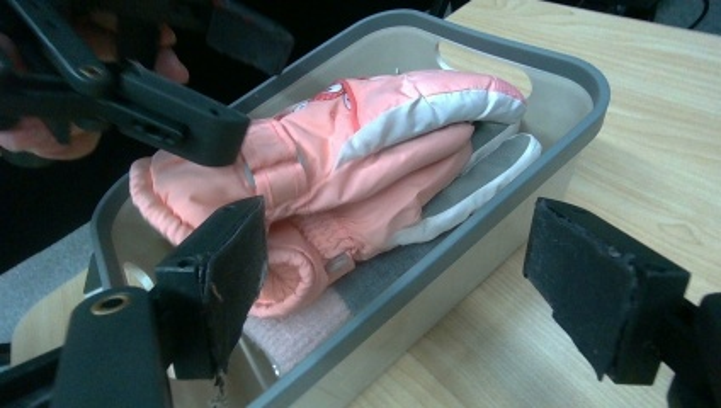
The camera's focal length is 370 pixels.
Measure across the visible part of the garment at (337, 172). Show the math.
Real size ≈ 8.4 cm
Edges: (309, 101), (370, 256)
Apparent size = √((370 - 309)² + (256 - 101)²) = 167 px
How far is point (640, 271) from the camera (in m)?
0.061
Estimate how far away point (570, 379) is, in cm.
18.5
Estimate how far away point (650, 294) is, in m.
0.061
